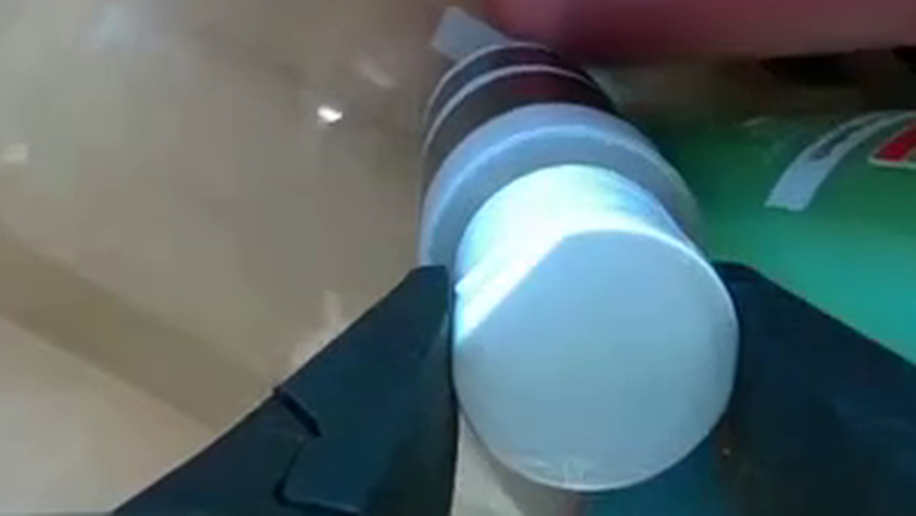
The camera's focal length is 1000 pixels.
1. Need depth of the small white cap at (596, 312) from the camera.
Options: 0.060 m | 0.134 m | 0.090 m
0.090 m
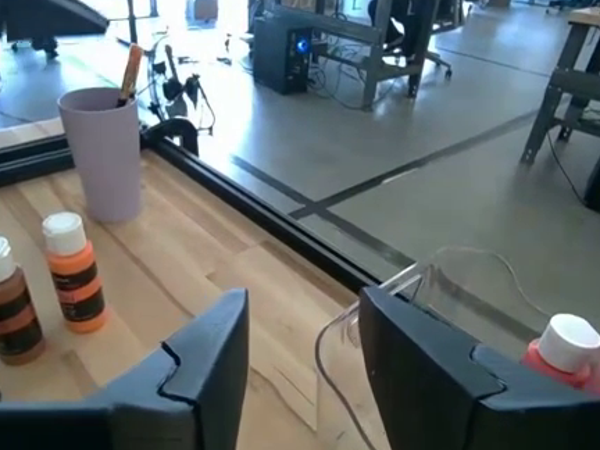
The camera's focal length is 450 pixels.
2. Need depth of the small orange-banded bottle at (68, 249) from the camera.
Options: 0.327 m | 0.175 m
0.327 m
